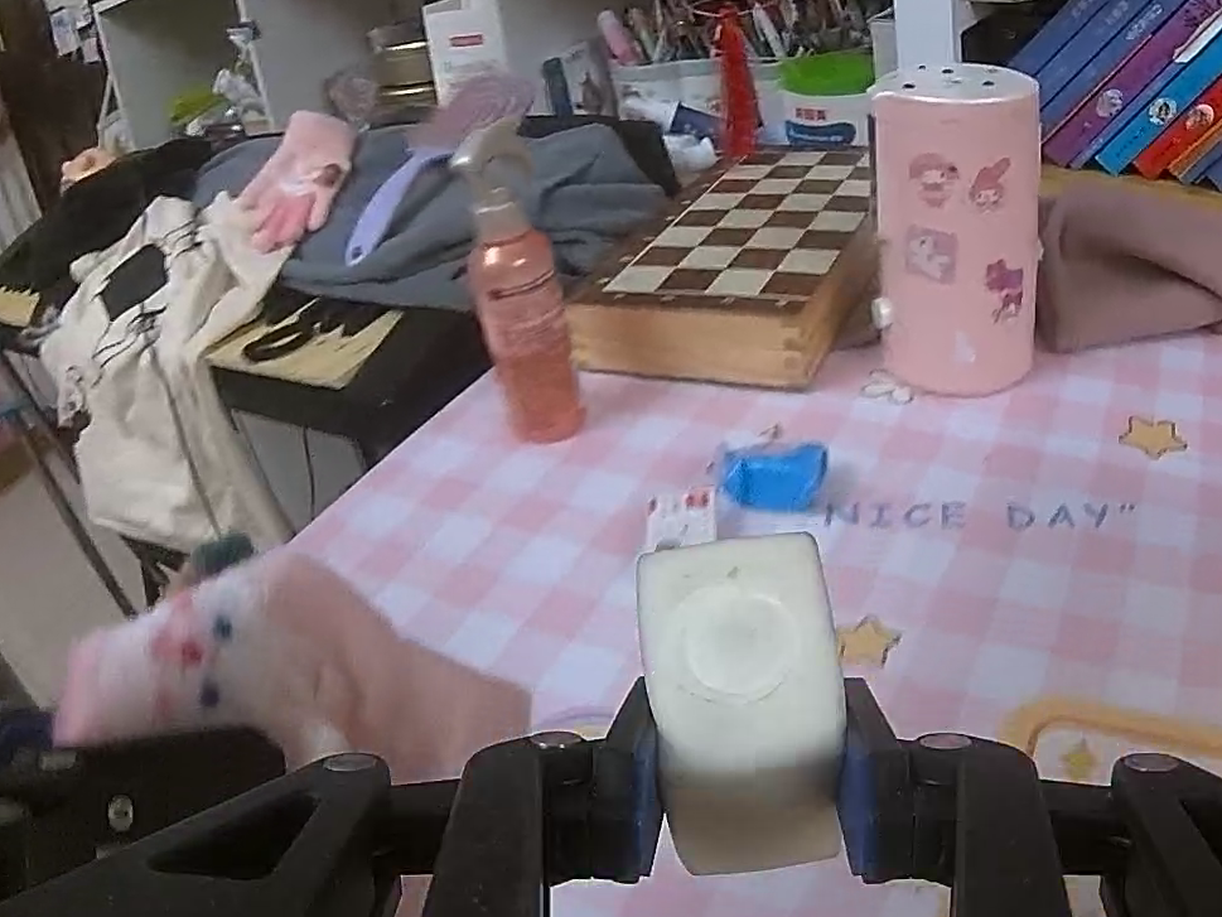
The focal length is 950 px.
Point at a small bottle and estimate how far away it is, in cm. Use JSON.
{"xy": [512, 271], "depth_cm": 45.1}
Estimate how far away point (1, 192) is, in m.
1.838
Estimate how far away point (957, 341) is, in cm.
48.2
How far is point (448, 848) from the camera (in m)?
0.075
